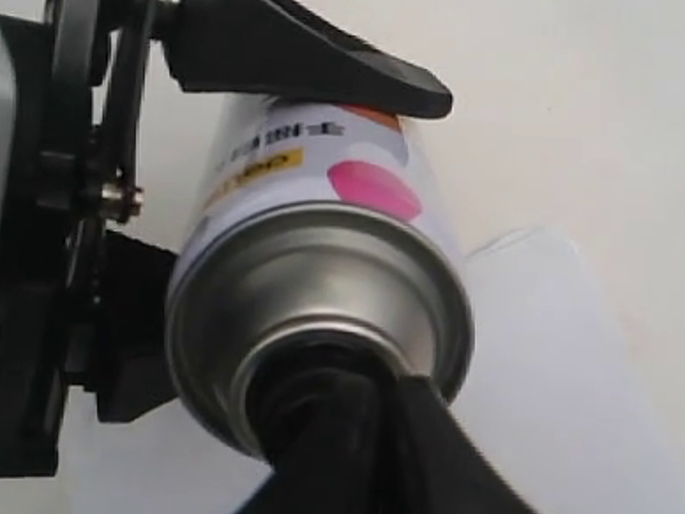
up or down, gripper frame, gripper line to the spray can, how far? The TCP, moving up or down in the tool frame to center on the spray can, needs to go 2.1 cm up.
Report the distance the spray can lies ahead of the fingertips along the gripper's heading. The remaining forward travel before the fingers are even with the spray can is 3.1 cm.
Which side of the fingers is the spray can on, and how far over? The left/right gap between the gripper fingers and the spray can measures 1.0 cm left.
